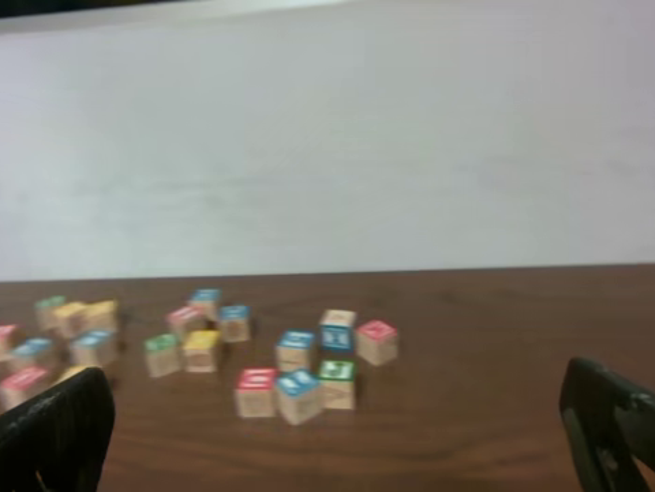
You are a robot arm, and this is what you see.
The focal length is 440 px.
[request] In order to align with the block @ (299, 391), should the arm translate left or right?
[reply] Left.
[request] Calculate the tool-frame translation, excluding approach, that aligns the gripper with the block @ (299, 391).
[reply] 2.4 cm left / 19.3 cm down.
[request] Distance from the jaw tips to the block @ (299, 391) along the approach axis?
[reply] 21.2 cm.
